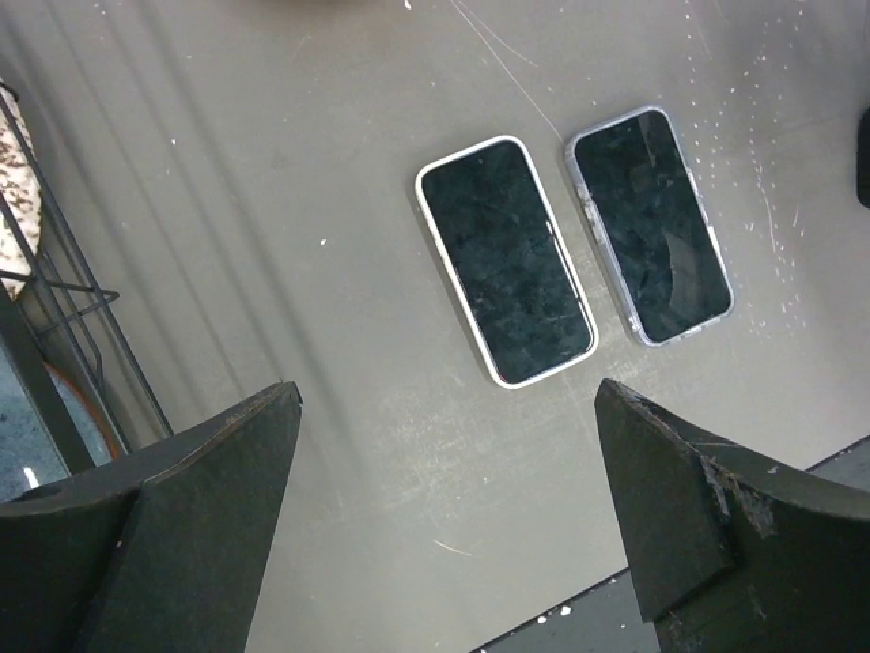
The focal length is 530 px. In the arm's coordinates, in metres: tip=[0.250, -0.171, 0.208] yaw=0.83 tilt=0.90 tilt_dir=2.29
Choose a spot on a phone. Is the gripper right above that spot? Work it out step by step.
Phone: at (484, 204)
Spot straight below the gripper: (407, 365)
Error right in the picture: about 0.049 m
Error up in the picture: about 0.100 m
Picture right, in the arm's axes = (cos(yaw), sin(yaw)) = (cos(0.83), sin(0.83)) = (0.675, 0.738)
Picture up, in the arm's axes = (-sin(yaw), cos(yaw)) = (-0.738, 0.675)
Move = error right * picture right + error up * picture up = 0.049 * (0.675, 0.738) + 0.100 * (-0.738, 0.675) = (-0.041, 0.104) m
Target = tip + move = (0.250, -0.171) + (-0.041, 0.104) = (0.209, -0.067) m
Length of the move = sqrt((-0.041)^2 + 0.104^2) = 0.112 m
Lined up (within 0.02 m)? 0.112 >= 0.02, so no
